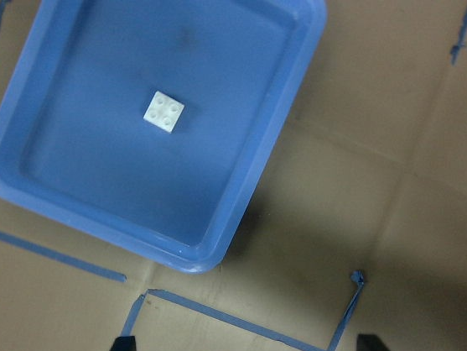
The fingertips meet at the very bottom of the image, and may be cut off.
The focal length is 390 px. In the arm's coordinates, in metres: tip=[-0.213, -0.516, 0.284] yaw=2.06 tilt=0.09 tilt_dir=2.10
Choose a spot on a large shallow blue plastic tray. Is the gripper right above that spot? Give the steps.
Large shallow blue plastic tray: pixel (71, 153)
Where the gripper would land: (207, 228)
Error right in the picture ≈ -0.145 m
Error up in the picture ≈ 0.086 m
Picture right, in the arm's axes = (cos(yaw), sin(yaw)) = (cos(2.06), sin(2.06)) = (-0.470, 0.883)
Picture up, in the arm's axes = (-sin(yaw), cos(yaw)) = (-0.883, -0.470)
Move = error right · picture right + error up · picture up = -0.145 · (-0.470, 0.883) + 0.086 · (-0.883, -0.470) = (-0.008, -0.168) m
Goal = tip + move = (-0.213, -0.516) + (-0.008, -0.168) = (-0.221, -0.684) m
Distance to move = √((-0.008)² + (-0.168)²) = 0.168 m
Lined up (within 0.02 m)? 0.168 ≥ 0.02, so no
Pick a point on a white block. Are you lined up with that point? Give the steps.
White block: pixel (163, 112)
Where the gripper would land: (207, 228)
Error right in the picture ≈ -0.046 m
Error up in the picture ≈ 0.129 m
Picture right, in the arm's axes = (cos(yaw), sin(yaw)) = (cos(2.06), sin(2.06)) = (-0.470, 0.883)
Picture up, in the arm's axes = (-sin(yaw), cos(yaw)) = (-0.883, -0.470)
Move = error right · picture right + error up · picture up = -0.046 · (-0.470, 0.883) + 0.129 · (-0.883, -0.470) = (-0.092, -0.101) m
Goal = tip + move = (-0.213, -0.516) + (-0.092, -0.101) = (-0.305, -0.617) m
Distance to move = √((-0.092)² + (-0.101)²) = 0.137 m
Lined up (within 0.02 m)? 0.137 ≥ 0.02, so no
